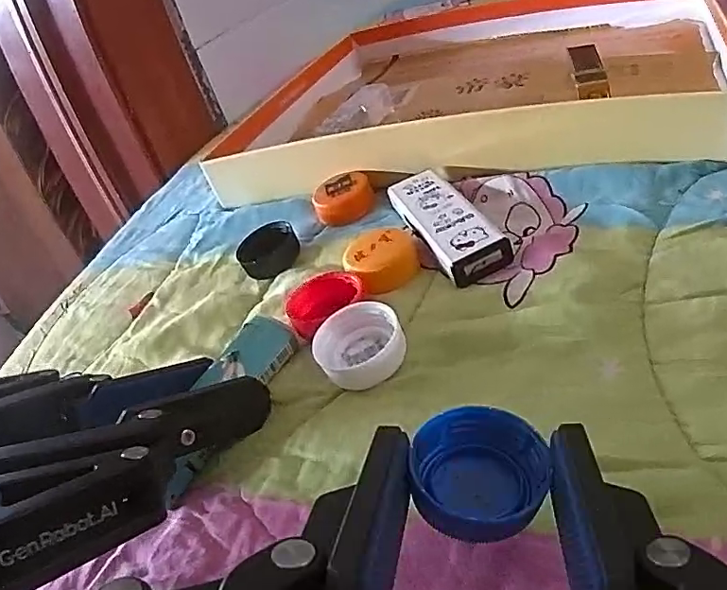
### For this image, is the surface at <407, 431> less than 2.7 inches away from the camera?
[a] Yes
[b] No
[b]

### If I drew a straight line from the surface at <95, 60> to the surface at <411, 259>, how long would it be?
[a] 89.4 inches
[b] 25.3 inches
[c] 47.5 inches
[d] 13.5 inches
[d]

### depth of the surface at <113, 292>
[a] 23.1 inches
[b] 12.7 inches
[b]

